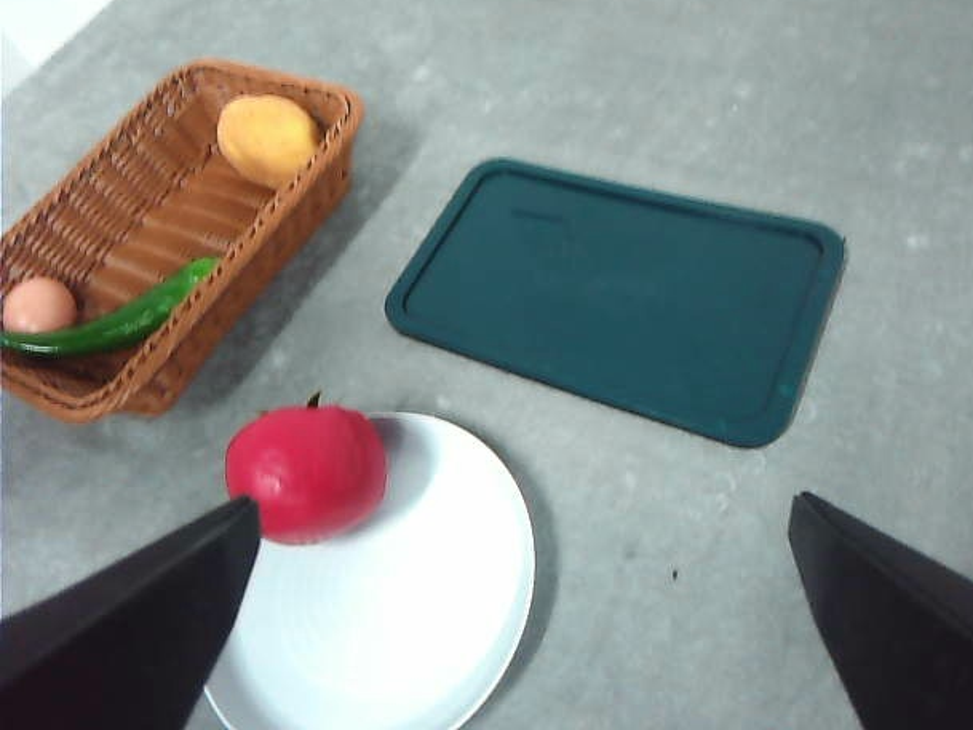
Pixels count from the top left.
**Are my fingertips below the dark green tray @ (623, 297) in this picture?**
Yes.

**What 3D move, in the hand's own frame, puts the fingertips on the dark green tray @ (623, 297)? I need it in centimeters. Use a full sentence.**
Move the gripper 6.3 centimetres to the right, 6.5 centimetres down and 33.2 centimetres forward.

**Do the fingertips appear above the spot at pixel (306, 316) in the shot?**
No.

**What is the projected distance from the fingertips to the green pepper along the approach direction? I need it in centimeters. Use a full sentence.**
Only counting the approach direction, the green pepper is forward of the fingertip plane by 34.3 centimetres.

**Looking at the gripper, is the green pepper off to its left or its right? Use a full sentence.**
With respect to the fingers, the green pepper is located on the left.

